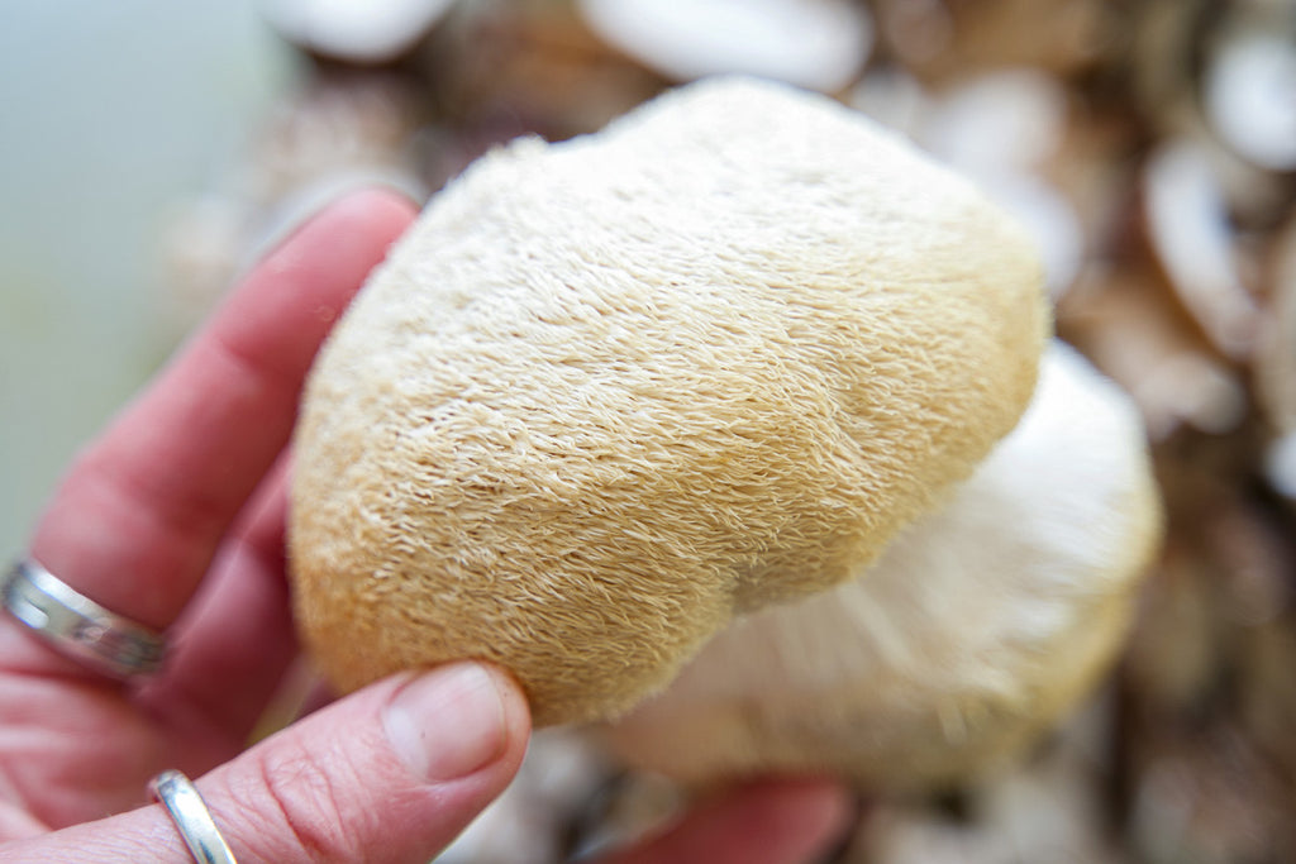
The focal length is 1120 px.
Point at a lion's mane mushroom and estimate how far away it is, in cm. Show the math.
Position in the image: (648, 395)
Endpoints: (295, 582), (1001, 214)
Span in the image = √((1001 - 295)² + (582 - 214)²) = 796 px
Physical span ≈ 9.0 cm
Depth = focal length × physical span / span in the image = 1120 × 9.0 / 796 = 12.7 cm
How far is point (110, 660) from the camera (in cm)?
17.7
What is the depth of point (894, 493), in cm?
12.8
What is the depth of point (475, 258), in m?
0.13
